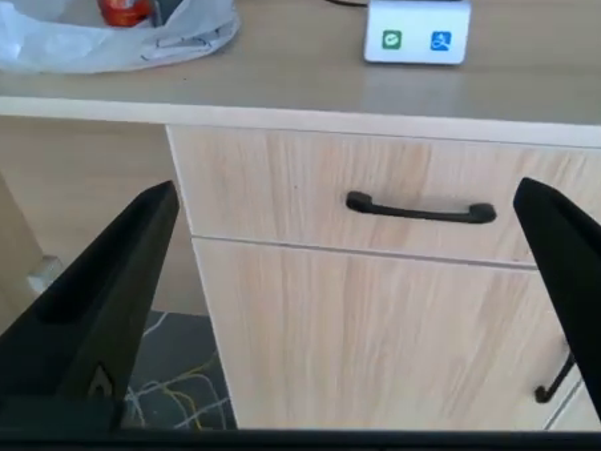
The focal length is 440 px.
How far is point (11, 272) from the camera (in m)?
1.18
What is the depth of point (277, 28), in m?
0.50
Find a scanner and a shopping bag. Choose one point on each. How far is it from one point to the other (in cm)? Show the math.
Scanner: pixel (416, 25), depth ≈ 39.0 cm
Shopping bag: pixel (52, 32), depth ≈ 33.4 cm
Offset in the image plane ≈ 29.7 cm
Depth offset = 39.0 - 33.4 = 5.6 cm
Straight-line distance = √(offset in the image plane² + depth offset²) = √(29.7² + 5.6²) = 30.2 cm
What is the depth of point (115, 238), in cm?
9.4
